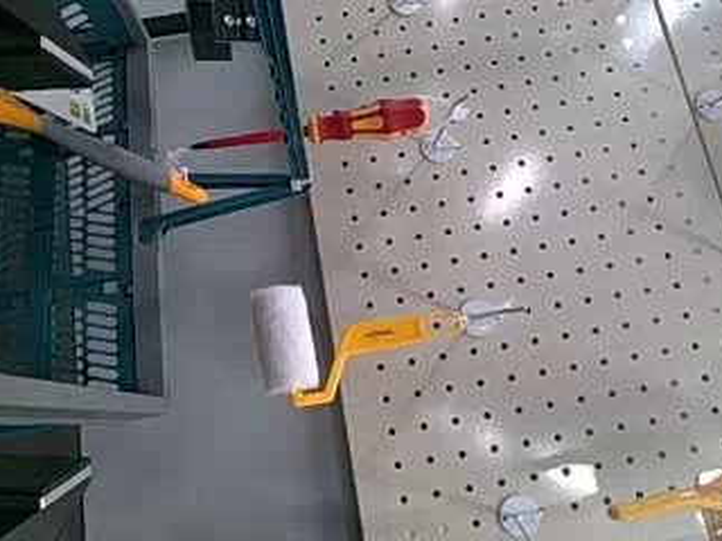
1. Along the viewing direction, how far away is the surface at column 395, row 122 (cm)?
40.7cm.
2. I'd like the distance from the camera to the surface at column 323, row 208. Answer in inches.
19.0in.
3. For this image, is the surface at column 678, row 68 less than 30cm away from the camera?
No.
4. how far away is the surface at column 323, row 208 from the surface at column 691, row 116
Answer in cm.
38.6cm.
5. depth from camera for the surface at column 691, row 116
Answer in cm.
51.3cm.
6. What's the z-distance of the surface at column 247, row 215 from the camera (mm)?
509mm.
